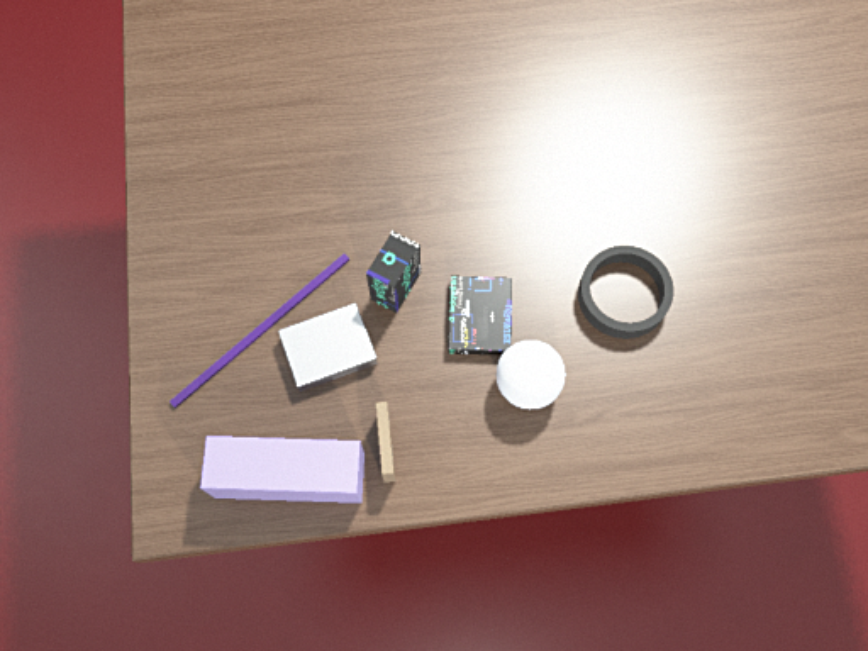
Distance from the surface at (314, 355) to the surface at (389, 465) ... 0.140 metres
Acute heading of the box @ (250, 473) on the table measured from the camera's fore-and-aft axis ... 88 degrees
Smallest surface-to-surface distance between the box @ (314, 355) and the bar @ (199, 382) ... 0.016 metres
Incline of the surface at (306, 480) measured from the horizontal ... 0 degrees
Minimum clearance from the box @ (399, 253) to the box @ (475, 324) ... 0.032 metres
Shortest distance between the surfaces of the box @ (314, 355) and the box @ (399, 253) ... 0.018 metres
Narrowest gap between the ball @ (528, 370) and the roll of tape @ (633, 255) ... 0.060 metres
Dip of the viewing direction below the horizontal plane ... 71 degrees
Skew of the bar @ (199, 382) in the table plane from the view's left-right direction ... 43 degrees
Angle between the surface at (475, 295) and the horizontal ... 0 degrees
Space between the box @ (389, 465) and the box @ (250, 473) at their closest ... 0.017 metres
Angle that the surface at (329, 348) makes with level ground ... 0 degrees
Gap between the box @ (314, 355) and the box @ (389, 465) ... 0.049 metres
